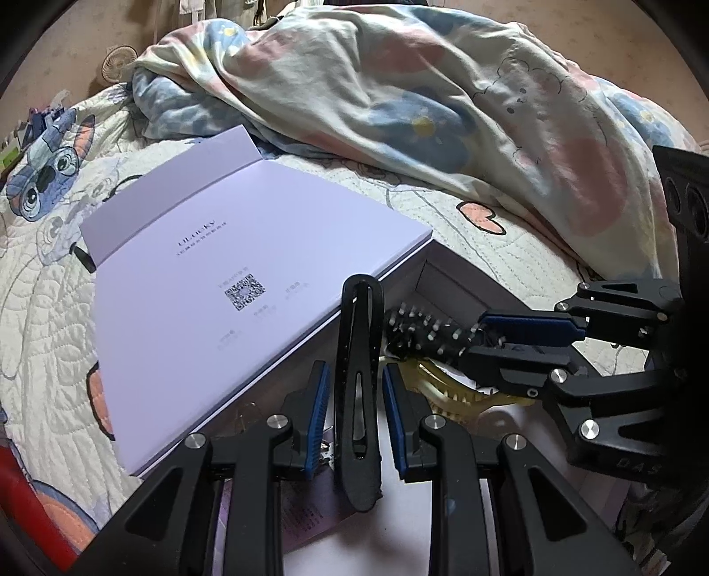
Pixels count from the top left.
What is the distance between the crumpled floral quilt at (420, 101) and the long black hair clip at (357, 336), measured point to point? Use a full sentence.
Measured in 3D, the distance from the crumpled floral quilt at (420, 101) to the long black hair clip at (357, 336) is 30.1 centimetres.
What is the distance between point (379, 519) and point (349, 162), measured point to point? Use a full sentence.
Measured in 3D, the distance from point (379, 519) to point (349, 162) is 36.1 centimetres.
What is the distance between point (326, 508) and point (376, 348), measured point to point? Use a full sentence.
Measured in 3D, the distance from point (326, 508) to point (376, 348) is 9.2 centimetres.
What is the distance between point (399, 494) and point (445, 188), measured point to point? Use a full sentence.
Measured in 3D, the distance from point (399, 494) to point (445, 188) is 31.0 centimetres.
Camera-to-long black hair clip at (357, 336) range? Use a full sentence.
The estimated depth of the long black hair clip at (357, 336) from the camera is 12.9 centimetres.
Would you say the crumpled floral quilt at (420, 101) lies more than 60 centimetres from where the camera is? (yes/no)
No
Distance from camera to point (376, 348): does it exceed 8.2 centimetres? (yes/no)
Yes
